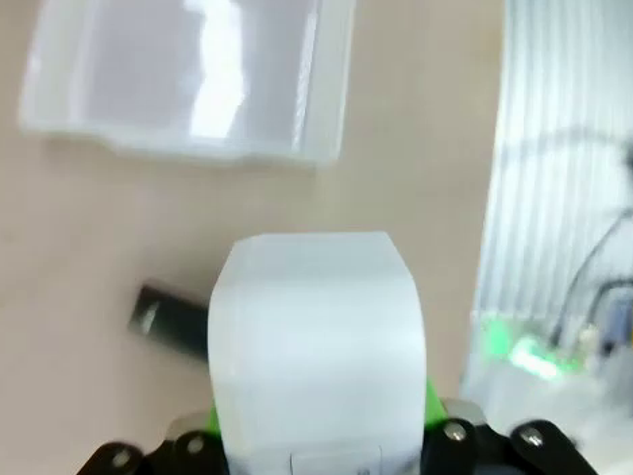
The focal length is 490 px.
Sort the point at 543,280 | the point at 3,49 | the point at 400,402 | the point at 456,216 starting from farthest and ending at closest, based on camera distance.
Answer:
1. the point at 543,280
2. the point at 456,216
3. the point at 3,49
4. the point at 400,402

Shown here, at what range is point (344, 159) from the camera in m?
0.405

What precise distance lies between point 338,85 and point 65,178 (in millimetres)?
230

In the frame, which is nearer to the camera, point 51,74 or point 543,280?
point 51,74

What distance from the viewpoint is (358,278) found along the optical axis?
0.349ft

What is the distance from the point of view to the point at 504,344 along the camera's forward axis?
623mm

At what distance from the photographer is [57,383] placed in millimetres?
355

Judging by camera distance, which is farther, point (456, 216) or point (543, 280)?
point (543, 280)

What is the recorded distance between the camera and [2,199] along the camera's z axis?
0.333 meters

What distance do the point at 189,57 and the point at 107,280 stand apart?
0.189 metres

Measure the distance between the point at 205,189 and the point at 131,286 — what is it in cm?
9.8

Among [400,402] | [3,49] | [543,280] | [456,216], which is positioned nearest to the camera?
[400,402]

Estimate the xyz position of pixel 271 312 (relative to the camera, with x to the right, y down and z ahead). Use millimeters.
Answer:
(-9, 16, 100)

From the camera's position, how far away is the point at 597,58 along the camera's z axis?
0.638 meters

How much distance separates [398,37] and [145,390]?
0.378 meters

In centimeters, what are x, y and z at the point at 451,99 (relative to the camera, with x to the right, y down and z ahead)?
(12.5, -12.8, 42.7)

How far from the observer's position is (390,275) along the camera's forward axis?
10.7 centimetres

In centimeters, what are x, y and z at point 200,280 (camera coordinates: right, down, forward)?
(-9.3, 3.4, 38.1)

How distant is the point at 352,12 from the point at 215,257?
232 millimetres

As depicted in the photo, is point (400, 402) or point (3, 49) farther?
point (3, 49)

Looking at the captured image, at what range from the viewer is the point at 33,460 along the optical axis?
1.152 ft

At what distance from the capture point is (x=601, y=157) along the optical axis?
2.132ft

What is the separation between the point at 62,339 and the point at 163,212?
135 millimetres
